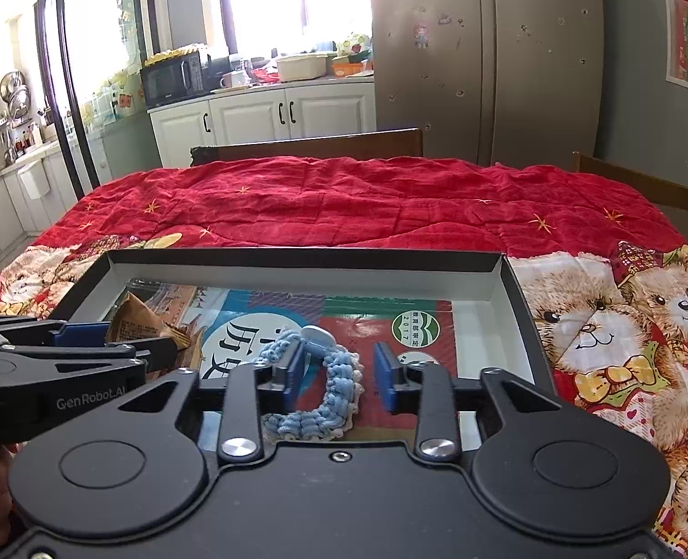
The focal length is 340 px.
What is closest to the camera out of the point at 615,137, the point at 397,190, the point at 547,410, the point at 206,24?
the point at 547,410

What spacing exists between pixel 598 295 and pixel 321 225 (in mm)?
257

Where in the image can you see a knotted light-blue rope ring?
(329, 390)

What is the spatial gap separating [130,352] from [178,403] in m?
0.087

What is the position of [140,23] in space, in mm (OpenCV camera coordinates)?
(-1319, -1639, 1408)

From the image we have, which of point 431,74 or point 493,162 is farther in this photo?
point 493,162

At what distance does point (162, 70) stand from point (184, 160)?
0.585m

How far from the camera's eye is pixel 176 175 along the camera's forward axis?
471 mm

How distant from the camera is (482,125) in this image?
108.7 cm

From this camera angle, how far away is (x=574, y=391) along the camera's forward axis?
15.8cm

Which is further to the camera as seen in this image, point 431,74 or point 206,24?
point 206,24

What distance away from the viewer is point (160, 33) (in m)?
1.557

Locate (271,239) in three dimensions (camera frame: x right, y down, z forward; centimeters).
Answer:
(-6.8, -3.8, 31.2)

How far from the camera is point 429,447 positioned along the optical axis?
0.189 ft

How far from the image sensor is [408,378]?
10.0cm

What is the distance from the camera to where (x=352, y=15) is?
150.6cm

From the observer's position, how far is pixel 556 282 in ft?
0.743

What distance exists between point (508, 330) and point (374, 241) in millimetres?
148
